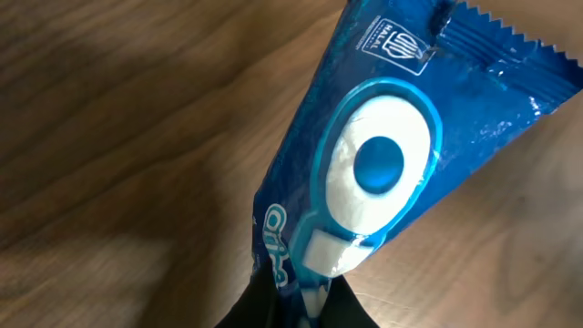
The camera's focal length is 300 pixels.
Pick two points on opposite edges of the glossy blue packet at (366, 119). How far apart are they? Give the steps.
Physical size ≈ 4.2 cm
Opposite edges: (319, 66), (438, 200)
Apparent size = sqrt((438 - 319)^2 + (200 - 66)^2) = 179 px
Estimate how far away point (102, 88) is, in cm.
14.5
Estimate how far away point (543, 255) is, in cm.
22.2
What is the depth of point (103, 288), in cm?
13.9
